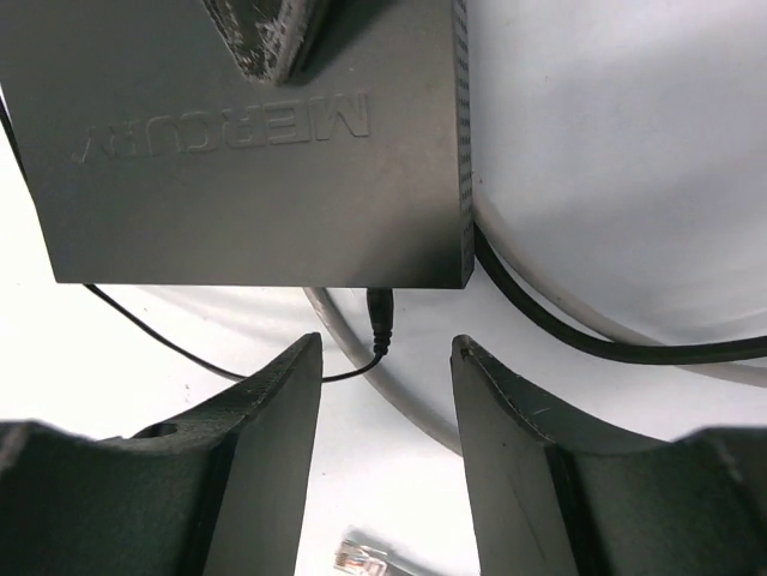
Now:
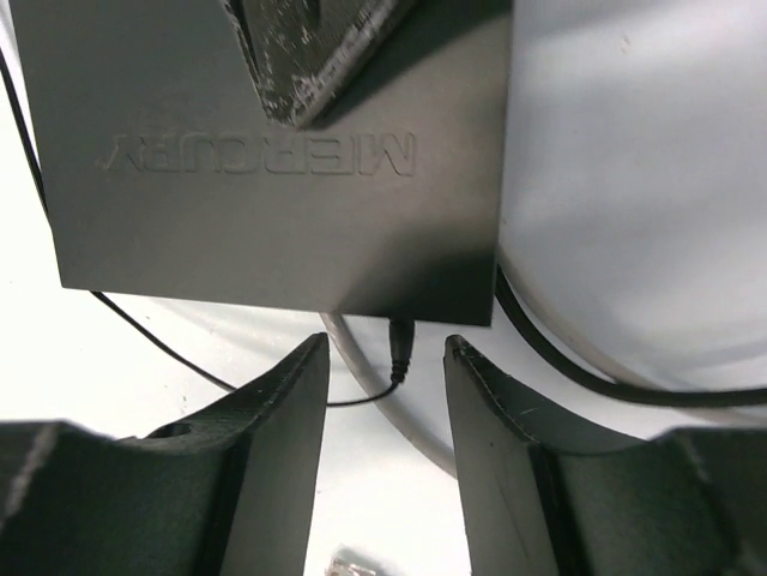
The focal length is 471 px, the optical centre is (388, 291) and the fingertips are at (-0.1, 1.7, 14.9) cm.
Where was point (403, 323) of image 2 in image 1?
[381, 292]
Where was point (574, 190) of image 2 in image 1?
[550, 140]
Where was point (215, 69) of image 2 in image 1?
[171, 49]
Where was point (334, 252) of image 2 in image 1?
[303, 224]
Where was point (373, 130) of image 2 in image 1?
[326, 93]
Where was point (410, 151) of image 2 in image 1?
[364, 112]
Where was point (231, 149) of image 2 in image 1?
[194, 129]
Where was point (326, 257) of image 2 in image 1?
[296, 230]
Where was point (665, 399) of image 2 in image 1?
[665, 356]
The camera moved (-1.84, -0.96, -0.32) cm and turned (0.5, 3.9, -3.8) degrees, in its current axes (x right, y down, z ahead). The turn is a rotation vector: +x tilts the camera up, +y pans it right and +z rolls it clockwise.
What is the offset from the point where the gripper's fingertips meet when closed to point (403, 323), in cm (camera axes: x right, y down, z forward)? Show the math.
Same point in image 1: (381, 292)
Lens distortion: small
With the camera's turn undone = (381, 292) rotated by (-0.5, -3.9, 3.8) degrees = (349, 295)
Shift in x = 349 - 403 = -54 px
Pixels from centre = 349 - 388 = -39 px
Depth = (focal length * move right - pixels from centre * move ahead) / shift = (471 * (-1.84) - (-39) * (-0.32)) / (-54) = (-866.64 - 12.48) / (-54) = -879.12 / (-54) = 16.3 cm
Right of the camera = (x - centre x) * depth / focal length = (403 - 388) * 16.3 / 471 = 0.5 cm
Down from the camera = (y - centre y) * depth / focal length = (323 - 291) * 16.3 / 471 = 1.1 cm
Offset = (right, down, depth) - fingertips = (0.5, 1.1, 16.3) - (-0.1, 1.7, 14.9) = (0.6, -0.6, 1.4) cm
Is that point where the fingertips would close? maybe
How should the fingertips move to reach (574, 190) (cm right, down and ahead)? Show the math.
Same point in image 1: (550, 140)
Lens distortion: small
With the camera's turn undone = (550, 140) rotated by (-0.5, -3.9, 3.8) degrees = (524, 157)
Shift in x = 524 - 574 = -50 px
Pixels from centre = 524 - 388 = 136 px
Depth = (focal length * move right - pixels from centre * move ahead) / shift = (471 * (-1.84) - 136 * (-0.32)) / (-50) = (-866.64 - (-43.52)) / (-50) = -823.12 / (-50) = 16.5 cm
Right of the camera = (x - centre x) * depth / focal length = (574 - 388) * 16.5 / 471 = 6.5 cm
Down from the camera = (y - centre y) * depth / focal length = (190 - 291) * 16.5 / 471 = -3.5 cm
Offset = (right, down, depth) - fingertips = (6.5, -3.5, 16.5) - (-0.1, 1.7, 14.9) = (6.6, -5.2, 1.6) cm
Is that point where the fingertips would close? no
